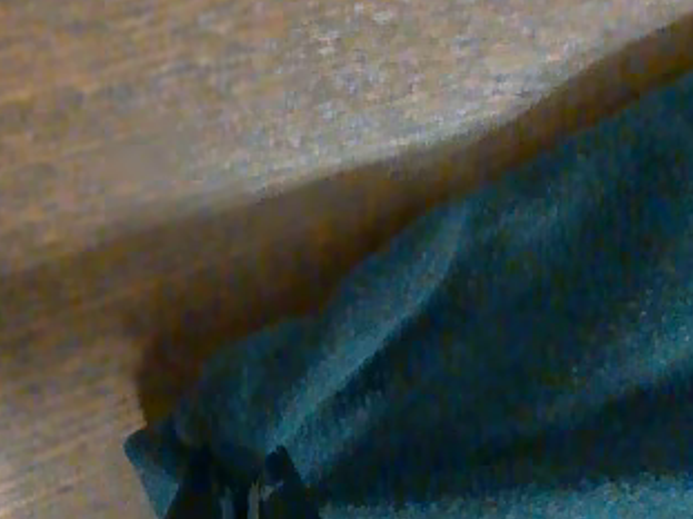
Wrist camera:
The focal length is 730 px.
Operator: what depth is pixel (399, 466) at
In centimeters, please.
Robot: About 11.7 cm.
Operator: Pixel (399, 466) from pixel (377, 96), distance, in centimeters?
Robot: About 5.8 cm.
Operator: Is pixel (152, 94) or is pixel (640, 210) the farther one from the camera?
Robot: Pixel (640, 210).
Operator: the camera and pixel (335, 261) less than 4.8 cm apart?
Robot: No.
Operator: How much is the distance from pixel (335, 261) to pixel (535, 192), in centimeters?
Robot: About 3.7 cm.
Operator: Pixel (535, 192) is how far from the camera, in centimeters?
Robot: About 12.6 cm.
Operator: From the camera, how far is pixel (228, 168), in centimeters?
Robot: About 10.5 cm.
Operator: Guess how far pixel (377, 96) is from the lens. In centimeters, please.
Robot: About 11.4 cm.
